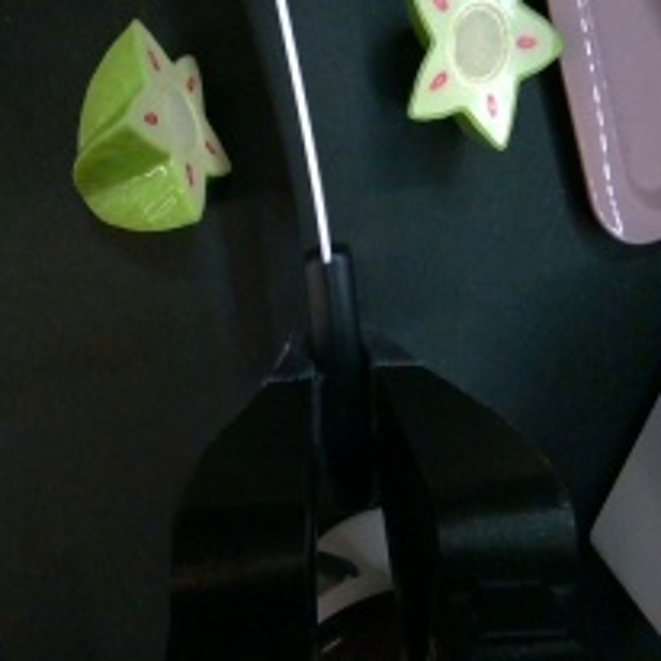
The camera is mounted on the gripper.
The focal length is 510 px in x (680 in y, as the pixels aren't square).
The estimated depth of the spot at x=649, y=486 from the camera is 17.9 centimeters.
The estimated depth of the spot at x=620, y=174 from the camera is 17.2 centimeters.
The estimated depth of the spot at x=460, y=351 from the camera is 19.0 centimeters.
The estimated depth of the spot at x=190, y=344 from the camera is 19.2 centimeters.
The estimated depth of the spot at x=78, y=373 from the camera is 19.4 centimeters.
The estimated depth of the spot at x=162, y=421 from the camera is 19.7 centimeters.
